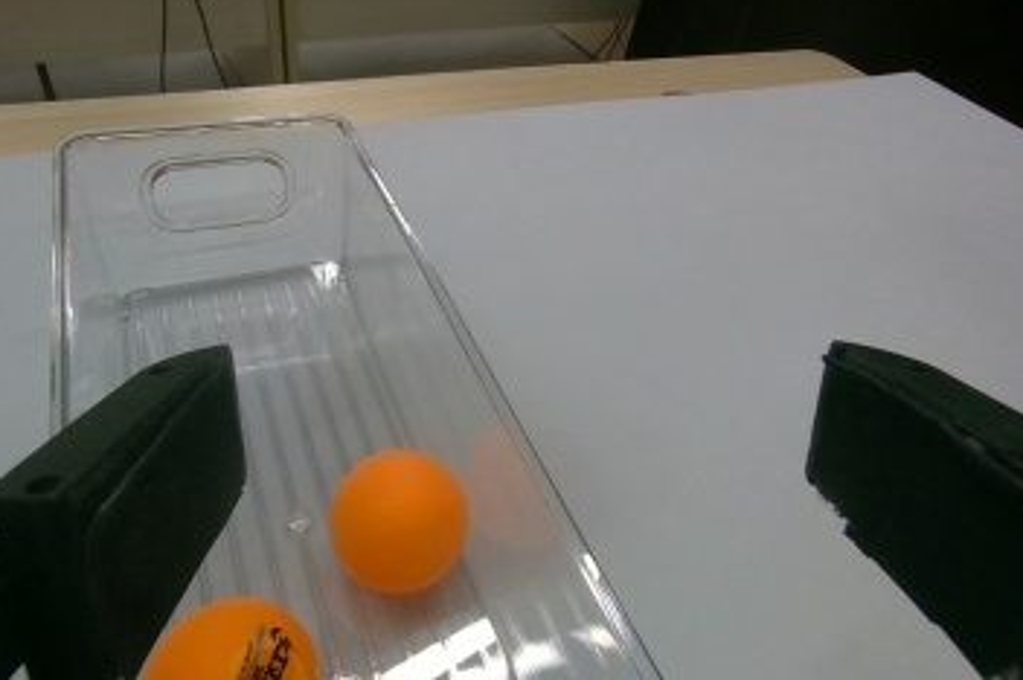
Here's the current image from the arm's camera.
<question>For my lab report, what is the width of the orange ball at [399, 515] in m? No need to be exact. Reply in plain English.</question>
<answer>The orange ball at [399, 515] is roughly 0.04 m across.</answer>
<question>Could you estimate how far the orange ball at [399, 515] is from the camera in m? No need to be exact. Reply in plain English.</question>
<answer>The orange ball at [399, 515] appears at a camera distance of 0.17 m.</answer>
